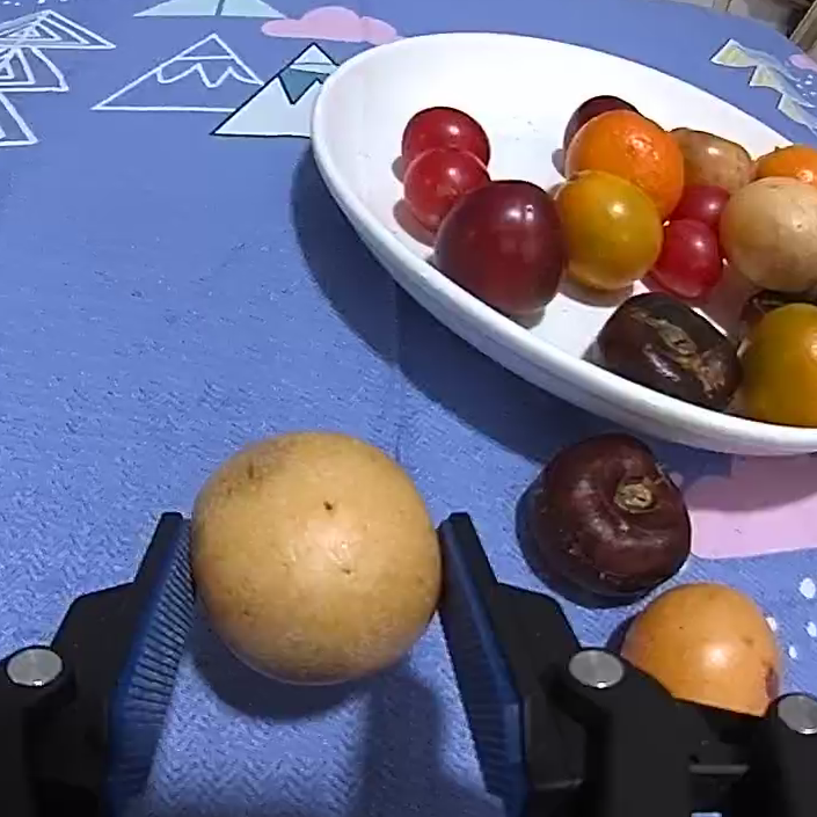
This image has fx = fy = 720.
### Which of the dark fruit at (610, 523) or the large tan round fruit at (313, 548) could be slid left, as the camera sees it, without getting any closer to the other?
The large tan round fruit

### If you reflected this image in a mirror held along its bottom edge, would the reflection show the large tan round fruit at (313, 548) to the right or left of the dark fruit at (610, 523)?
Left

